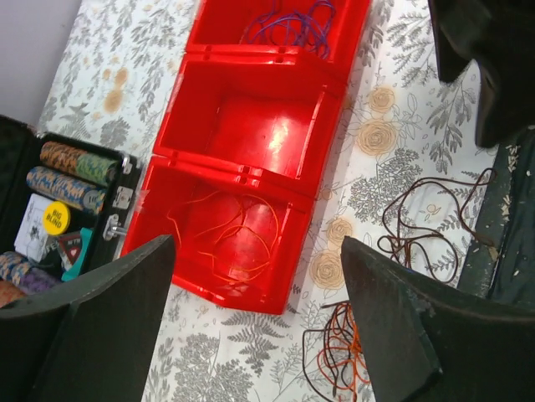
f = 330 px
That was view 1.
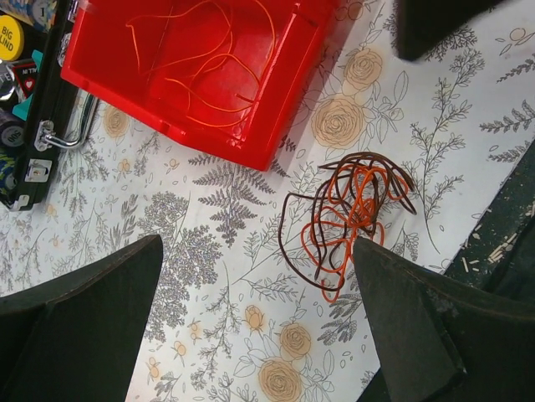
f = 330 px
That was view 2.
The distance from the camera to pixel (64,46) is 332 millimetres.
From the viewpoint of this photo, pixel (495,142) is 200 millimetres away.
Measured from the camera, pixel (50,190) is 403 millimetres away.
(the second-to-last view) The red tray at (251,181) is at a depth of 305 millimetres.
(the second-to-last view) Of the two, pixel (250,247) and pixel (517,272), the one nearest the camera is pixel (517,272).
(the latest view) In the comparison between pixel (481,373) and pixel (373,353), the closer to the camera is pixel (481,373).
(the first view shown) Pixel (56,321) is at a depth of 65 millimetres.
